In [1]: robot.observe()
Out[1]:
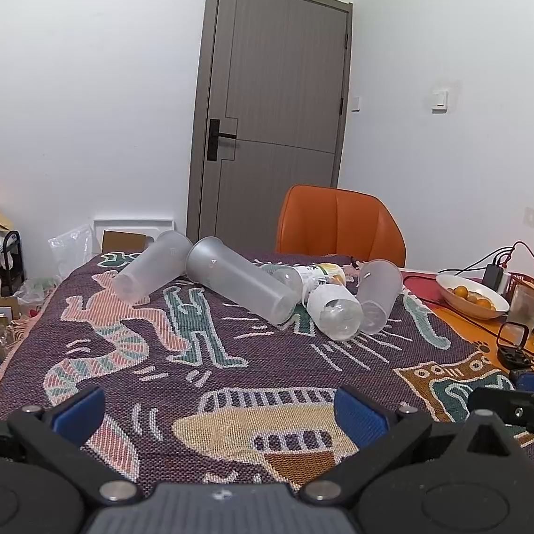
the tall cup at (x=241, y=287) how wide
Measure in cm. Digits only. 6.5
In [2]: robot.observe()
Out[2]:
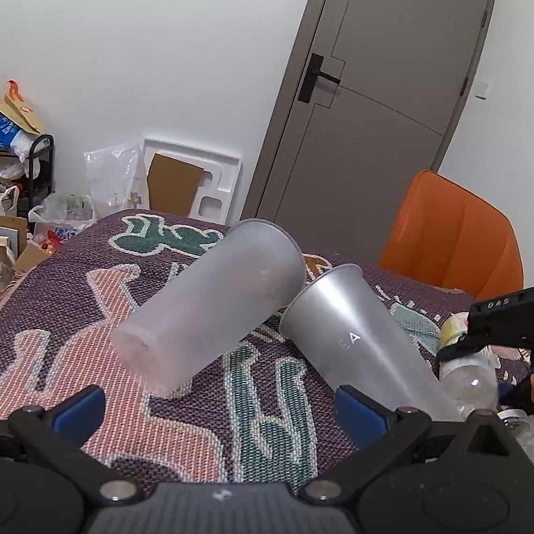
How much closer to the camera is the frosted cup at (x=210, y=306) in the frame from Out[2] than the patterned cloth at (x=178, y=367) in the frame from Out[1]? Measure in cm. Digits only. 14.7
